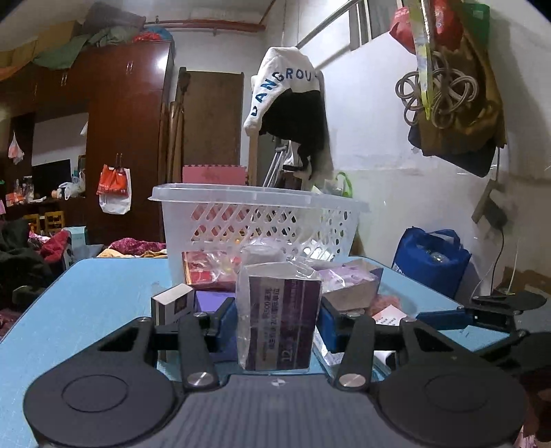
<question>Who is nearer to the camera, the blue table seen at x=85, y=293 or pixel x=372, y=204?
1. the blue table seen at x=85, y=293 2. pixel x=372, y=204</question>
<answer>1</answer>
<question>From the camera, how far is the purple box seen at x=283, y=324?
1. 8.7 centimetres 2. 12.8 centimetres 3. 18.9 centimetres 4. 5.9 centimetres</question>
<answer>2</answer>
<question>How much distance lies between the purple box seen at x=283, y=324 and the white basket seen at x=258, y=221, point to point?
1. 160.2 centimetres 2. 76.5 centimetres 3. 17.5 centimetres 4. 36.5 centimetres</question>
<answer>3</answer>
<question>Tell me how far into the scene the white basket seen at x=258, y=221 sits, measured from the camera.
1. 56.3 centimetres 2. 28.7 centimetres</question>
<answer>2</answer>
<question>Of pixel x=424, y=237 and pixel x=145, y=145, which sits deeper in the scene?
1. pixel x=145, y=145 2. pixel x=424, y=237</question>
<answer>1</answer>
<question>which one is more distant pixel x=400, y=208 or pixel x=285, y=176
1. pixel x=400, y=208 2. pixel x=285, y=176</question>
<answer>2</answer>
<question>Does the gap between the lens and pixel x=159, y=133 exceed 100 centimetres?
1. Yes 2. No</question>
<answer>1</answer>
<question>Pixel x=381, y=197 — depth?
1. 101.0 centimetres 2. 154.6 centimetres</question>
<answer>1</answer>
